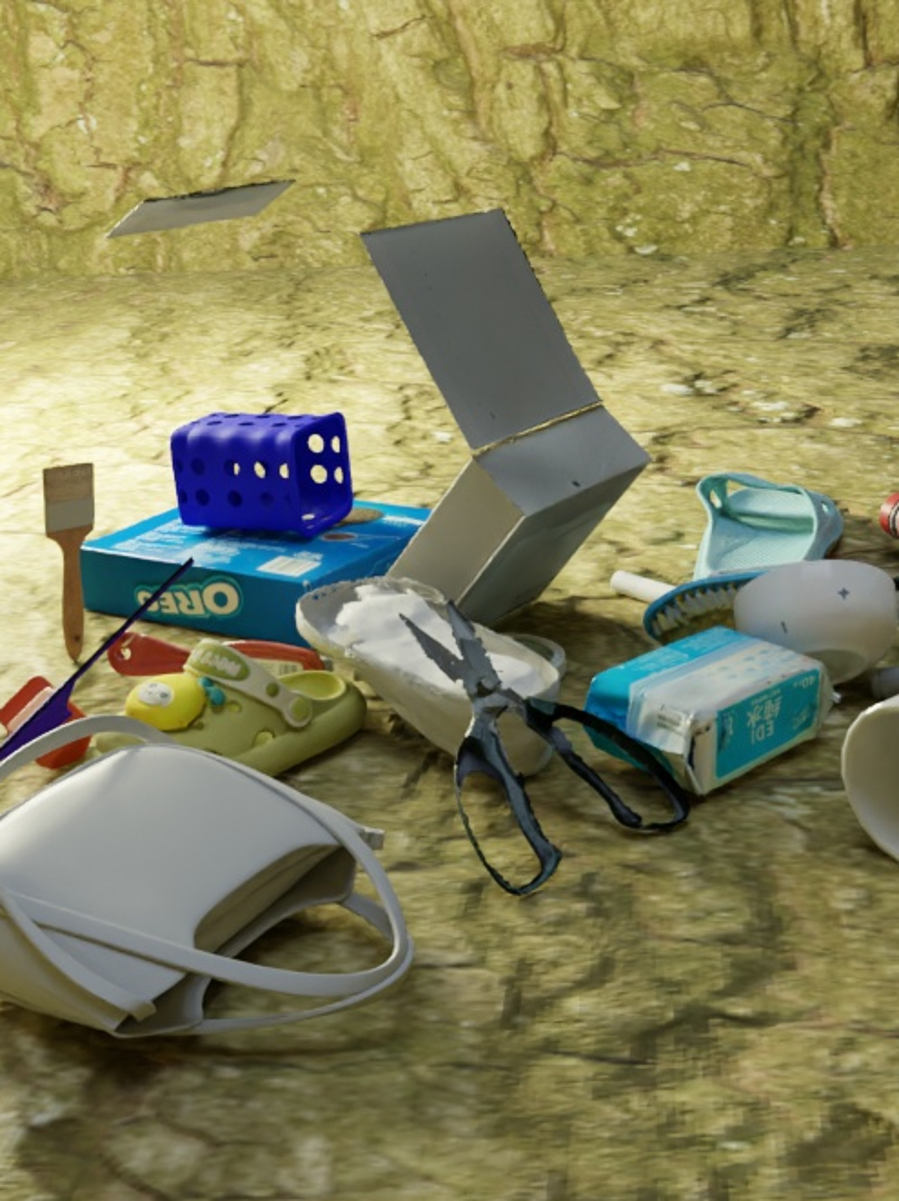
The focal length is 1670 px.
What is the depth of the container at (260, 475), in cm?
129.9
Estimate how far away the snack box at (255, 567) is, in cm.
132.5
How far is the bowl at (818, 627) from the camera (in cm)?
107.5
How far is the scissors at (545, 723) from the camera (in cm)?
93.6
